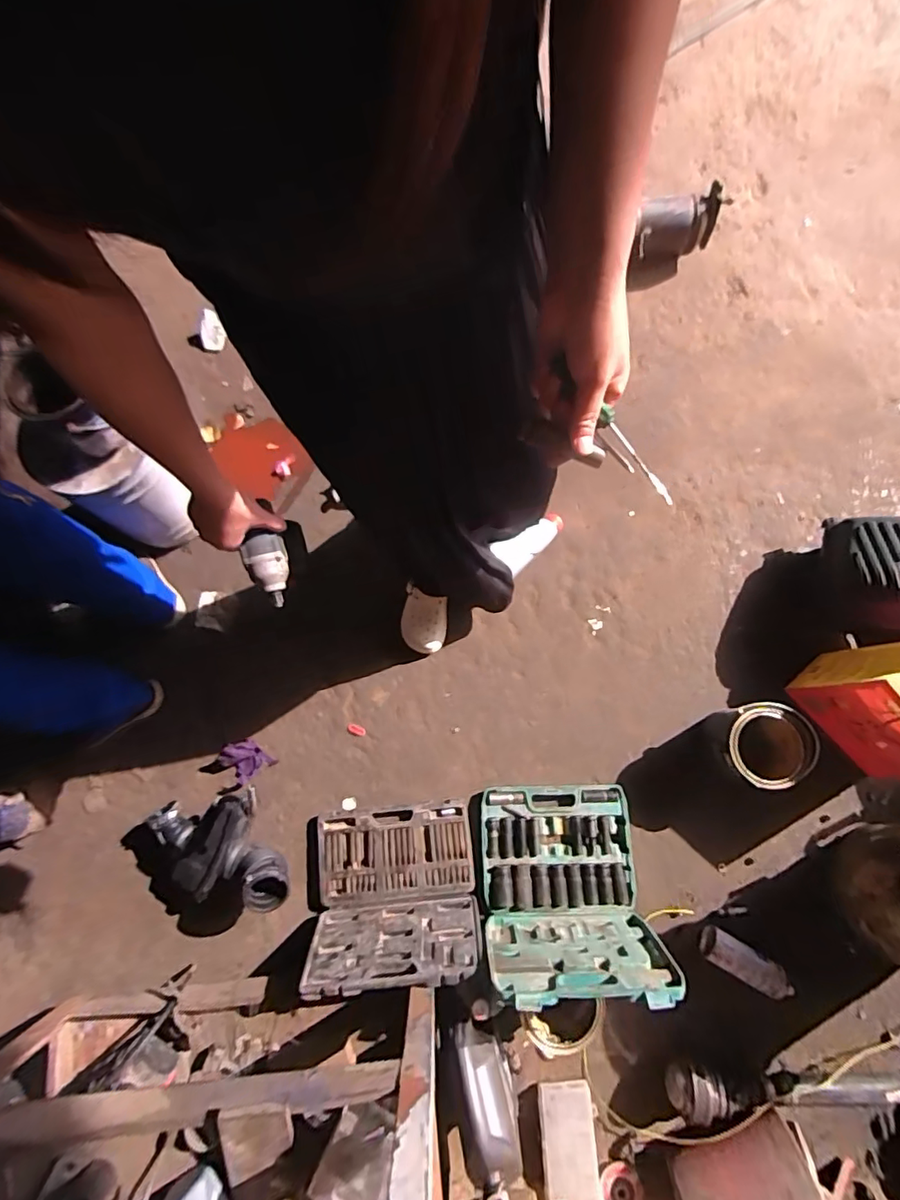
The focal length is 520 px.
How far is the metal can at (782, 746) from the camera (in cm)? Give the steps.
Endpoints: (725, 746), (821, 746)
True size: about 20.4 cm
Size in the image = 821 - 725 = 96 px
Distance = focal length * true size / size in the image = 520 * 20.4 / 96 = 110.5 cm
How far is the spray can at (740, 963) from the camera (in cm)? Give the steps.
Endpoints: (700, 936), (794, 995)
True size: about 23.2 cm
Size in the image = sqrt((794 - 700)^2 + (995 - 936)^2) = 111 px
Distance = focal length * true size / size in the image = 520 * 23.2 / 111 = 108.7 cm
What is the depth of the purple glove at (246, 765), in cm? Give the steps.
Endpoints: (223, 747), (252, 779)
True size: about 10.0 cm
Size in the image = sqrt((252 - 223)^2 + (779 - 747)^2) = 43 px
Distance = focal length * true size / size in the image = 520 * 10.0 / 43 = 120.9 cm
